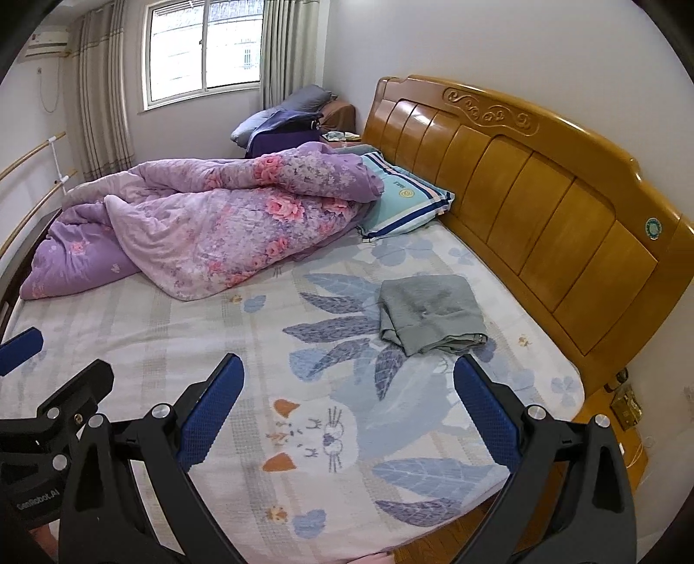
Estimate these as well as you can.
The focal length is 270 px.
Query: How much distance separates the camera from the surface at 385,108?
Result: 131.6 centimetres
Query: Give the 3D distance separating the surface at 289,101 and the surface at 242,203.
Result: 198.4 centimetres
Query: How much more distant from the viewpoint is the surface at 322,53 than the surface at 502,247?
Result: 139.4 centimetres
Query: quick q: the surface at 217,168 under 200 centimetres from the cam?
Result: Yes
Query: Which lies at a shorter distance from the camera: the surface at 289,101 or the surface at 290,191?
Result: The surface at 290,191
Query: What is the distance between the camera and the surface at 242,203?
Result: 78.7 centimetres
